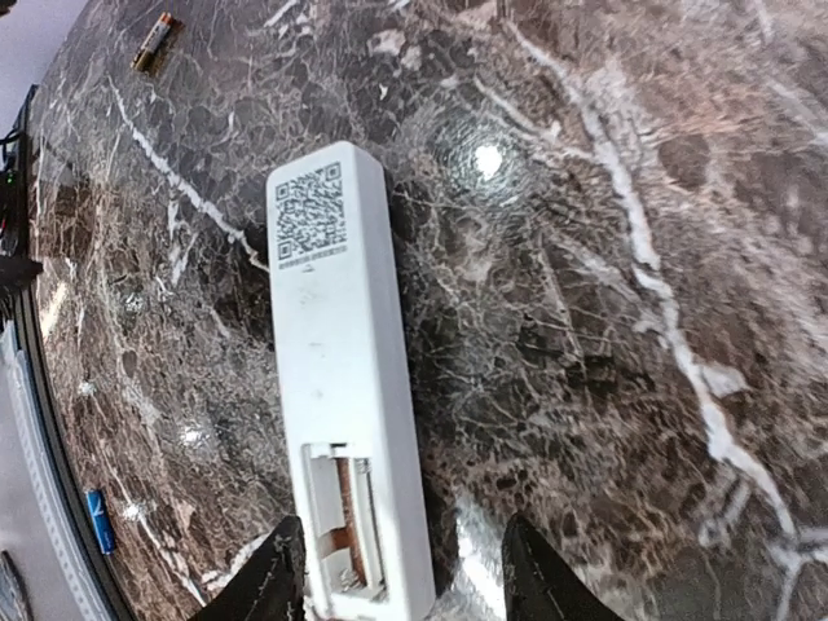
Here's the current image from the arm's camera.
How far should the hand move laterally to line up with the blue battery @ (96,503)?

Left 204 mm

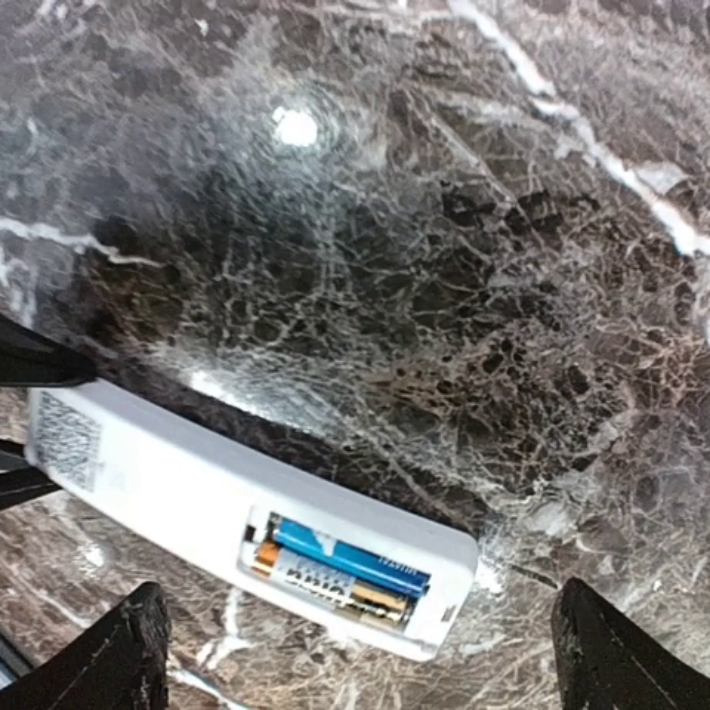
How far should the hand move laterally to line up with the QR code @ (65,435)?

Left 93 mm

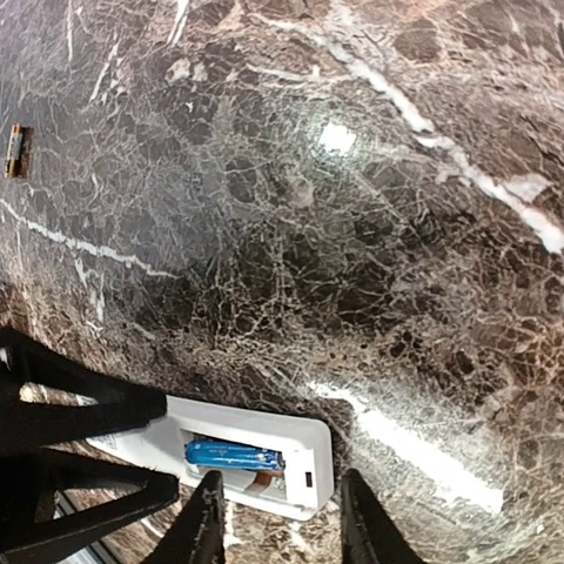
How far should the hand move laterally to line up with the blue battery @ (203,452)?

Left 31 mm

